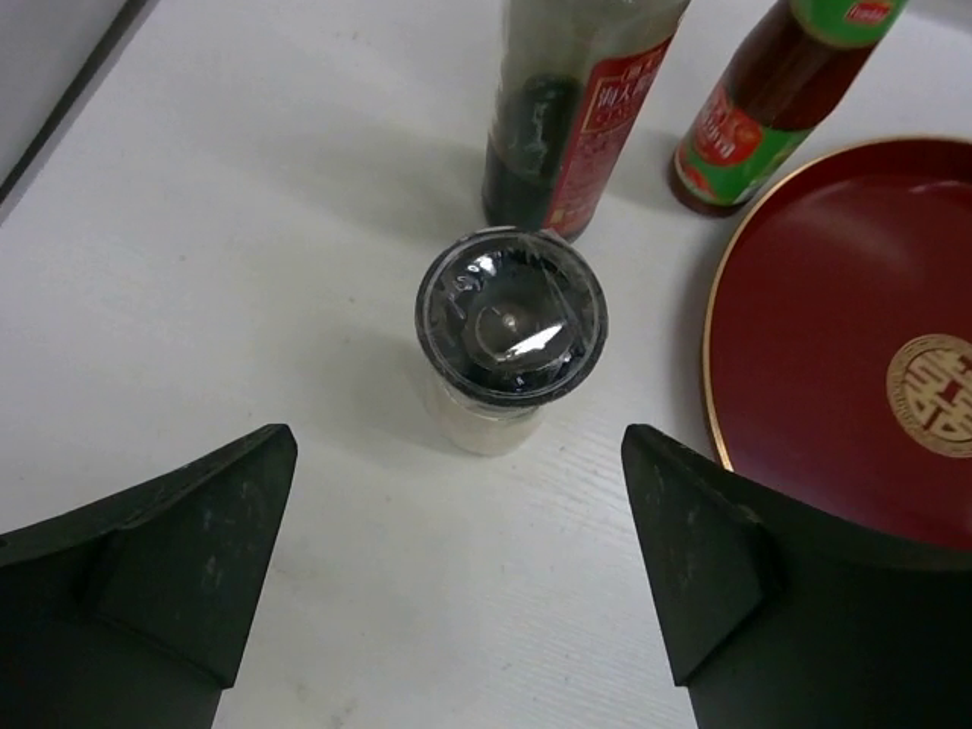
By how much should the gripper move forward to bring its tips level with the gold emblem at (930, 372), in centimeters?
about 12.9 cm
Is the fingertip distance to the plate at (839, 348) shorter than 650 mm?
yep
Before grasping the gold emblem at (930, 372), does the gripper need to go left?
nope
